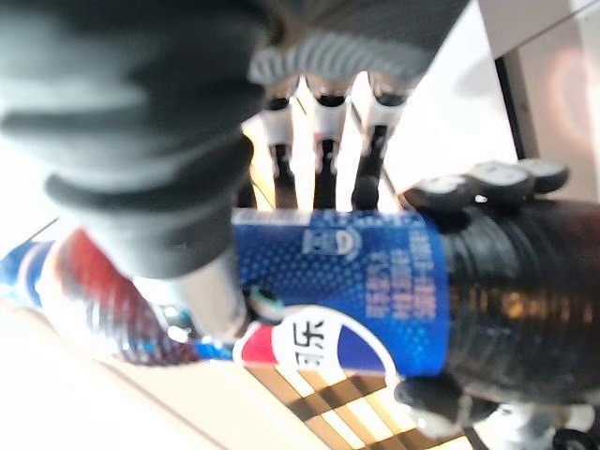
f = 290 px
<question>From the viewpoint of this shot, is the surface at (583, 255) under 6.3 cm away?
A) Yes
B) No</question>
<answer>B</answer>
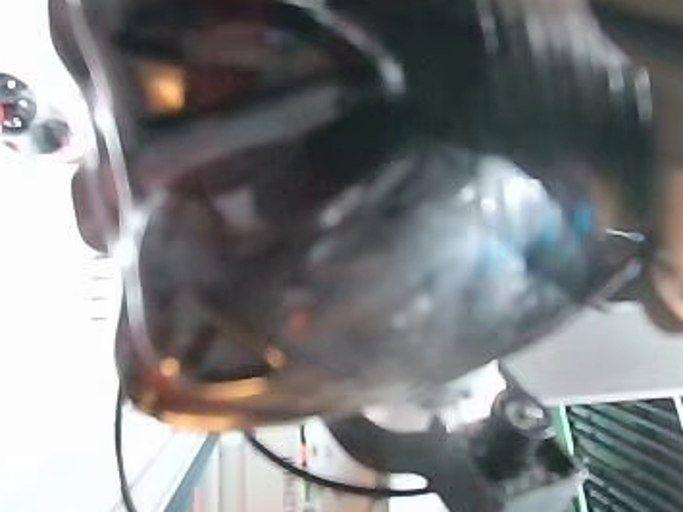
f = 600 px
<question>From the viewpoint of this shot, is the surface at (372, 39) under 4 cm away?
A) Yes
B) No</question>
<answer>B</answer>
